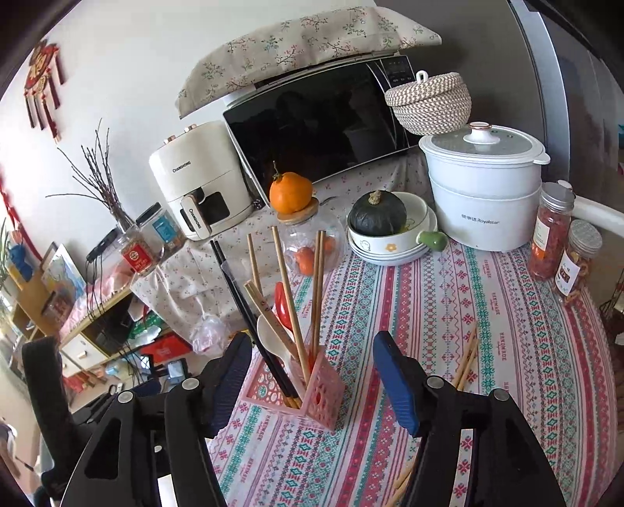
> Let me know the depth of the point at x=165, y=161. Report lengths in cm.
The camera is 46.2cm from the point at x=165, y=161.
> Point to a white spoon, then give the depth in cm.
x=273, y=339, 23.8cm
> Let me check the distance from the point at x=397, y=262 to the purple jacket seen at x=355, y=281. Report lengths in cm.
The camera can't see the purple jacket from here.
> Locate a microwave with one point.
x=324, y=137
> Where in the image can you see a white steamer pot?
x=484, y=195
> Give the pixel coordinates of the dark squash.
x=380, y=218
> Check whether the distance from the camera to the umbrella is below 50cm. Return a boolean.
I can't see the umbrella here.
